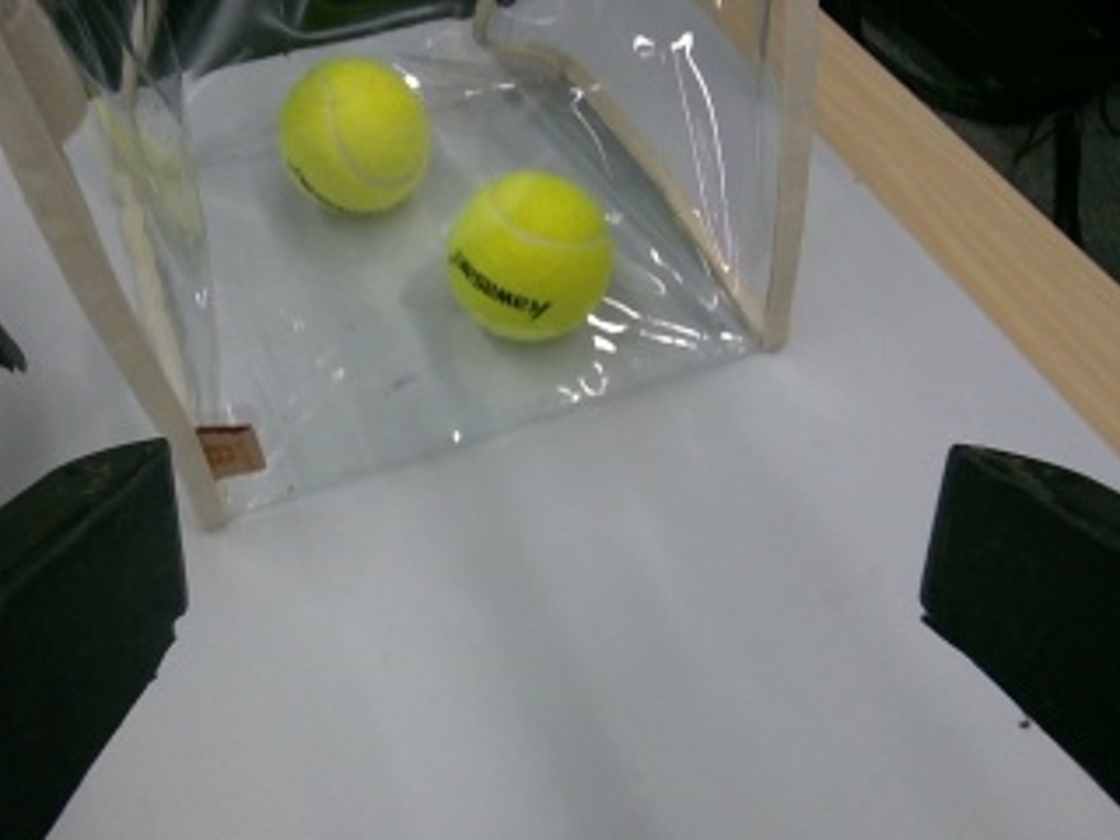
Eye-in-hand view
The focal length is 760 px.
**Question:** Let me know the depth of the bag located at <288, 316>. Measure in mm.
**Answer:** 333

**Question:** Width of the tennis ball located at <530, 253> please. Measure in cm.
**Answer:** 6.1

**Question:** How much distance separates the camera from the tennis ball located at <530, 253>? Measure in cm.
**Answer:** 27.7

